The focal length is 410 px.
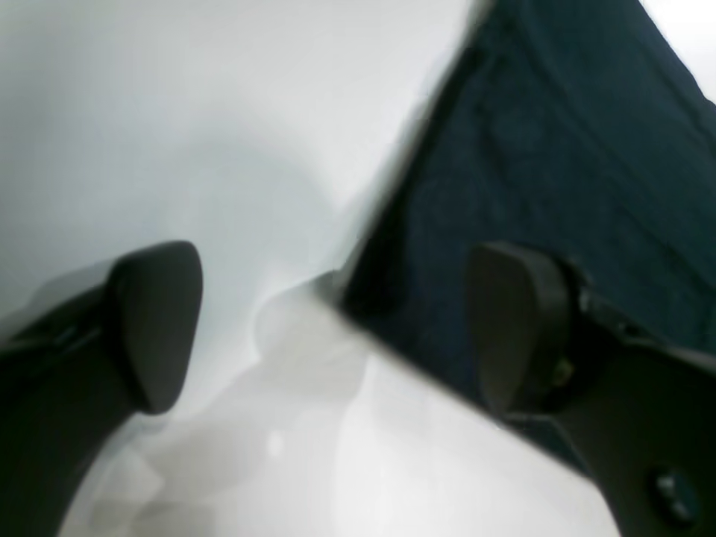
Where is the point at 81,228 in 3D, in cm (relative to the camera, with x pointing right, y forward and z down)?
(-7.3, 10.4, -1.1)

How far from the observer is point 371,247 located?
14.4cm

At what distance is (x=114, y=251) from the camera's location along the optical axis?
0.107 m

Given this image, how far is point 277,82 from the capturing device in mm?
136

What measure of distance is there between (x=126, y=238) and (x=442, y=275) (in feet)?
0.355

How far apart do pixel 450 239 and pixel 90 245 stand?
12.2 centimetres

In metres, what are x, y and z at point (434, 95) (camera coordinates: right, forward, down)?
(0.031, 0.167, -0.071)

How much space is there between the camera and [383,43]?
0.520 ft

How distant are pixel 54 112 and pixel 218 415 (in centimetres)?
9.4

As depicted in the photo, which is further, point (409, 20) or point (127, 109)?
point (409, 20)

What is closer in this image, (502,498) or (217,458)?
(217,458)

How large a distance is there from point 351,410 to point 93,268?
8.6cm

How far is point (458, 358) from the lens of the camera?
6.09 inches

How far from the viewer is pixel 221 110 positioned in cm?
12.6

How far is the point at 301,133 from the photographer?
13.7 centimetres

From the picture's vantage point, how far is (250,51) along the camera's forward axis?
13.3 cm

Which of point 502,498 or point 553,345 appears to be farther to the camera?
point 502,498

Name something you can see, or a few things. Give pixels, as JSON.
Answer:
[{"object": "shirt", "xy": [601, 187]}]
